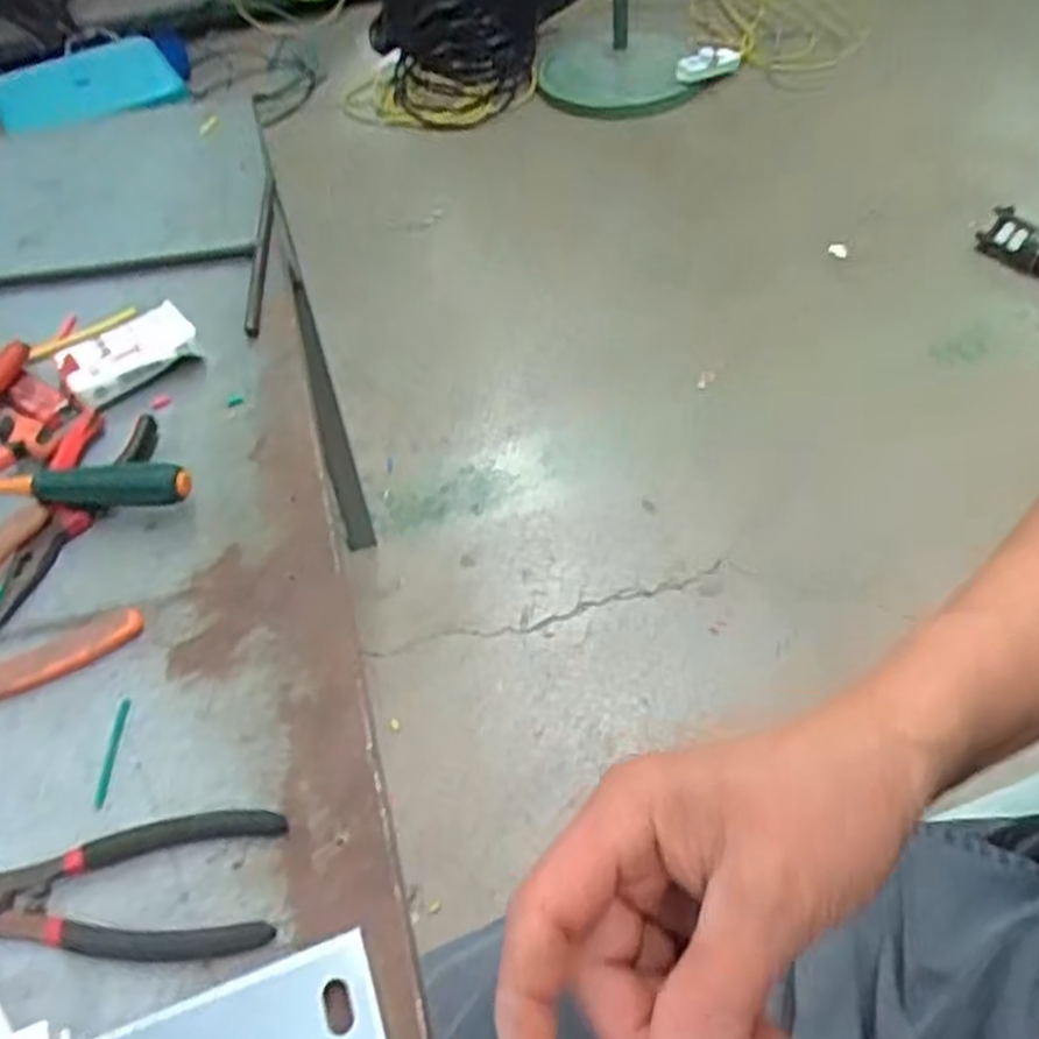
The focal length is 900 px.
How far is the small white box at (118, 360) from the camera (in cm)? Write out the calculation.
Opposite edges: (65, 388), (193, 325)
Real size ≈ 9.5 cm
Size in the image = √((193 − 65)² + (388 − 325)²) = 143 px
Depth = focal length × real size ÷ size in the image = 900 × 9.5 ÷ 143 = 59.8 cm
